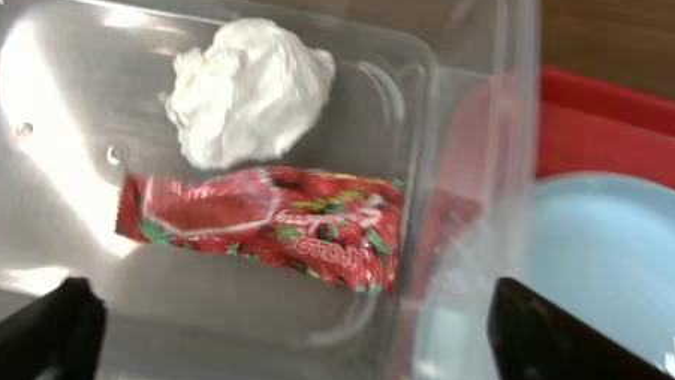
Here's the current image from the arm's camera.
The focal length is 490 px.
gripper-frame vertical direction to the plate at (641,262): down
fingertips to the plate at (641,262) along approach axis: 120mm
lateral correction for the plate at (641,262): right
